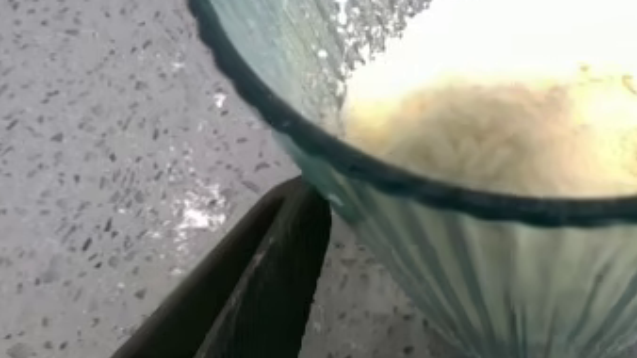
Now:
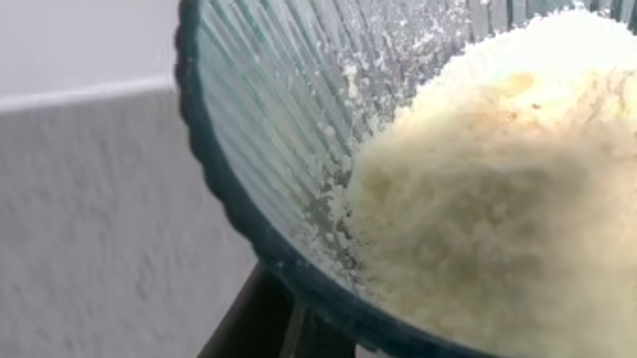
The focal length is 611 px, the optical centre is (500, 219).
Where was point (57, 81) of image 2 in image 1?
out of view
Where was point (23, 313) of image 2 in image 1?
out of view
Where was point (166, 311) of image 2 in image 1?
out of view
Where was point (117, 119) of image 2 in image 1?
out of view
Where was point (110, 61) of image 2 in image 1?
out of view
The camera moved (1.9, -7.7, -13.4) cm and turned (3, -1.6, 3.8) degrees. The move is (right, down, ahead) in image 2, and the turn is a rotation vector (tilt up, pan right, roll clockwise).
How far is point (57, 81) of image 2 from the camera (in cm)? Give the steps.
Same point in image 1: out of view, so can't triangulate
Depth by eye ≈ 40.1 cm
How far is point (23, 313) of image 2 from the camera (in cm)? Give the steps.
Same point in image 1: out of view, so can't triangulate
Depth by eye ≈ 34.1 cm
